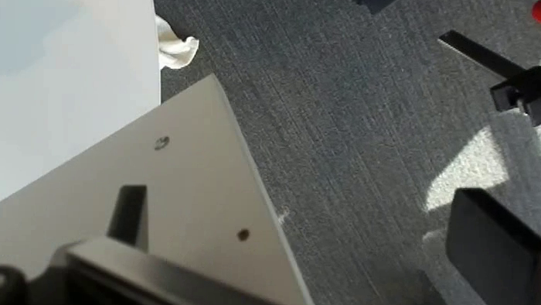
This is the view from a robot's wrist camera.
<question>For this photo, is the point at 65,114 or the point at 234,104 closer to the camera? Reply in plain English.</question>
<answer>I'd say the point at 65,114.</answer>
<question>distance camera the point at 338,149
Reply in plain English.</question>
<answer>1.36 meters from the camera.</answer>
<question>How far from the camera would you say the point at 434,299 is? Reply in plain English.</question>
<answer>Estimated at 1.63 meters.</answer>
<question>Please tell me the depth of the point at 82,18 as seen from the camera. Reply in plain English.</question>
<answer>Estimated at 0.41 meters.</answer>
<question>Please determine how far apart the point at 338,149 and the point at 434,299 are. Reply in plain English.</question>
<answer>About 0.56 meters, straight-line.</answer>
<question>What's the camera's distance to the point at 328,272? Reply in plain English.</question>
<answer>About 1.51 meters.</answer>
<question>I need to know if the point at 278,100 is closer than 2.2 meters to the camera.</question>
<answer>yes</answer>
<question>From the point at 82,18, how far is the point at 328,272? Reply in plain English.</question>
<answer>About 1.21 meters, straight-line.</answer>
